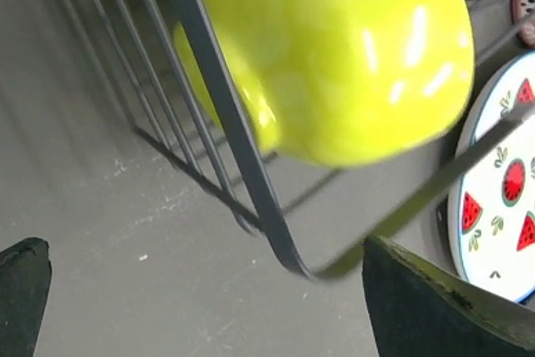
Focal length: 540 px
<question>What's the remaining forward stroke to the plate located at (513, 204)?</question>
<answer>0.196 metres from the fingertips.</answer>
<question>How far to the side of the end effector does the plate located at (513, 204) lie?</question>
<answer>It comes to 0.261 metres to the right.</answer>
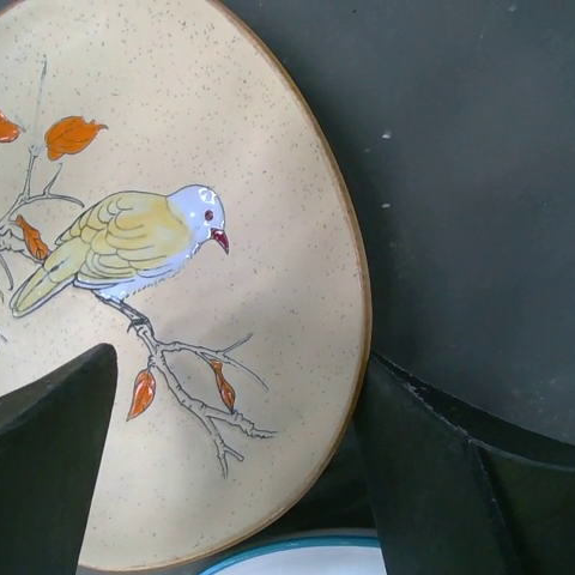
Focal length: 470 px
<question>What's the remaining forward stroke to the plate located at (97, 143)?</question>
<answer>0.070 metres from the fingertips.</answer>
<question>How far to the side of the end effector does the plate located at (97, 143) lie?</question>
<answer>It comes to 0.049 metres to the left.</answer>
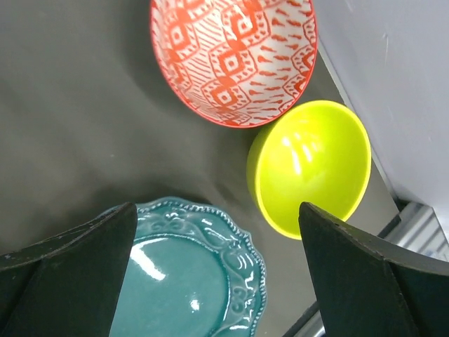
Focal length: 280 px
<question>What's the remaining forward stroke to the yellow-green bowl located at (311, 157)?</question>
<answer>0.098 metres from the fingertips.</answer>
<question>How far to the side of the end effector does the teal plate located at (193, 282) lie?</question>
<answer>It comes to 0.024 metres to the left.</answer>
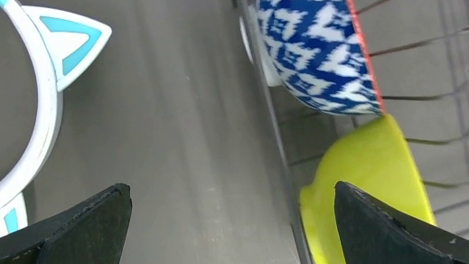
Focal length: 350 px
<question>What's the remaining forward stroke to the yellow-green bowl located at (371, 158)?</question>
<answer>0.026 metres from the fingertips.</answer>
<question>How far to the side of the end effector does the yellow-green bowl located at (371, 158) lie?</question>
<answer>It comes to 0.069 metres to the right.</answer>
